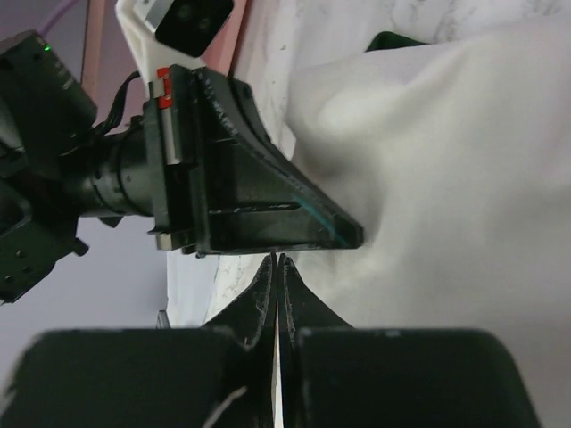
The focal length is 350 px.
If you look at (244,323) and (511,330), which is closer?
(244,323)

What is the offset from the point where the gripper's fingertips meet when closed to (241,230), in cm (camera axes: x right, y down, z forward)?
(-2.2, -1.2, 4.4)

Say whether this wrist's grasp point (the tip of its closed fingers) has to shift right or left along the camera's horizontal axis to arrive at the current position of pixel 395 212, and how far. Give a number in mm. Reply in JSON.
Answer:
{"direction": "right", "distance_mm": 59}

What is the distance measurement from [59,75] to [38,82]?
0.013 m

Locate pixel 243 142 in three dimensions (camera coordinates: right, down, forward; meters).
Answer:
(-0.021, -0.037, 0.179)

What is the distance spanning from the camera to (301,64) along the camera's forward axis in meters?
0.352

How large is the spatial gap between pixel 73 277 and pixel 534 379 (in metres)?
0.781

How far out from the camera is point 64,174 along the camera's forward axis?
222mm

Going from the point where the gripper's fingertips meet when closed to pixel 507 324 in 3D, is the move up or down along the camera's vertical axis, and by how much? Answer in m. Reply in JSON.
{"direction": "down", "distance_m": 0.030}

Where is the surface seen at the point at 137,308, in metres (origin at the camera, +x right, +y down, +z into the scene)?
(-0.337, 0.217, 0.800)

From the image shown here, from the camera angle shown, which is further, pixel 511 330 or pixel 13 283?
pixel 13 283

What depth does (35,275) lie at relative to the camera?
9.21 inches

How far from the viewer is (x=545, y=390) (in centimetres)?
14.5

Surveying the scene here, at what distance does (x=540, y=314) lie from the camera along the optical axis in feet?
0.491

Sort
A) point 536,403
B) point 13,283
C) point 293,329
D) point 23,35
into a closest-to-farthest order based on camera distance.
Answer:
point 293,329 → point 536,403 → point 23,35 → point 13,283

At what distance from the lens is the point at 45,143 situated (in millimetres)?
200

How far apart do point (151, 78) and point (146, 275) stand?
2.211 feet

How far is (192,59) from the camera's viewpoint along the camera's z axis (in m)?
0.210

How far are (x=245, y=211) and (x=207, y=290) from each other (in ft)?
1.222

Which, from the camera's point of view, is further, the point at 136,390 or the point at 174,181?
the point at 174,181

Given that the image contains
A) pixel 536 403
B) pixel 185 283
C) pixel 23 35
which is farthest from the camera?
pixel 185 283

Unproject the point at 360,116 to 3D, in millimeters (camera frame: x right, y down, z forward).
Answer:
(38, -48, 170)

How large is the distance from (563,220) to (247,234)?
0.144m

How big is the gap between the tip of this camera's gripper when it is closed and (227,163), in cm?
7.0

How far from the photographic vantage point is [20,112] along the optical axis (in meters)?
0.186

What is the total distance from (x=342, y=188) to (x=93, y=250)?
0.665 m

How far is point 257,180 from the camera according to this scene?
186 millimetres
